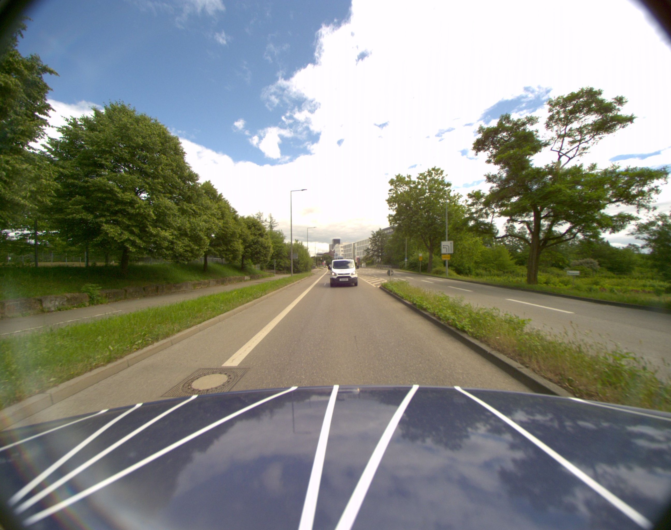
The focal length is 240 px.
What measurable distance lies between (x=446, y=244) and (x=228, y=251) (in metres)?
23.8

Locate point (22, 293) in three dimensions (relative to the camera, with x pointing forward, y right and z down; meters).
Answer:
(9.96, -13.29, 1.09)

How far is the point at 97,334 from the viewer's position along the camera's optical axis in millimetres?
5056

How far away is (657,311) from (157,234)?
2150 centimetres

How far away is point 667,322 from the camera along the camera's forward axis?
260 inches

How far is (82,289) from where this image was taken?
37.6 ft

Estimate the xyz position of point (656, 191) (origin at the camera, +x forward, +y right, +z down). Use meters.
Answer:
(14.11, 19.14, -4.54)

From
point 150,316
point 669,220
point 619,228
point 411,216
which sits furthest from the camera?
point 411,216

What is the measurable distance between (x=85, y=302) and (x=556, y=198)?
23.2 metres

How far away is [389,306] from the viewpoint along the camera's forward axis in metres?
8.74

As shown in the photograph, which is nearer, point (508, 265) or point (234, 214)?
point (234, 214)

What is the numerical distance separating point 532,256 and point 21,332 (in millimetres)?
24108

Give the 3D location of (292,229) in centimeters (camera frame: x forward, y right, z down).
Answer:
(2765, -514, -444)

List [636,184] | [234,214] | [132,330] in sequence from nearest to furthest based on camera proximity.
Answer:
[132,330], [636,184], [234,214]

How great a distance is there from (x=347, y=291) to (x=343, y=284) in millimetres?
5192

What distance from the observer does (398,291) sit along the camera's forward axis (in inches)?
418

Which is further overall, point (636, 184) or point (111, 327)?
point (636, 184)

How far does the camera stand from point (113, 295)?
41.1 feet

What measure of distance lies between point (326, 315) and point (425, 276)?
22.3 m

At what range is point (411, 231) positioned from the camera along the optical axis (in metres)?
33.2

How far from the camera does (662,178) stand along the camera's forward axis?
12226 millimetres

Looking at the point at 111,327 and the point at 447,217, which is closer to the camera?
the point at 111,327

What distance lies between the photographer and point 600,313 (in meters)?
7.81
